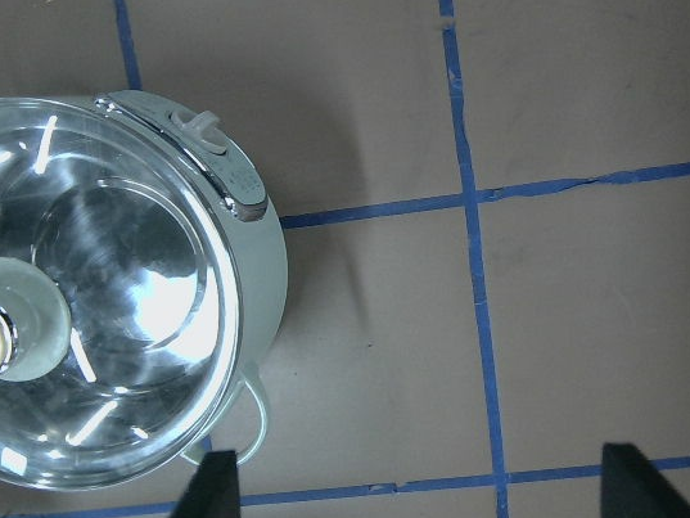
Question: Give a pixel on the lid, and its distance along the optical axis in centimeters. If something is missing from the image, reply "null".
Answer: (100, 309), 46 centimeters

Question: Estimate the camera's range to pixel (79, 142). Give it in centimeters. Round it. Tell me briefly.
Answer: In camera coordinates, pixel (79, 142) has a depth of 38 centimeters.

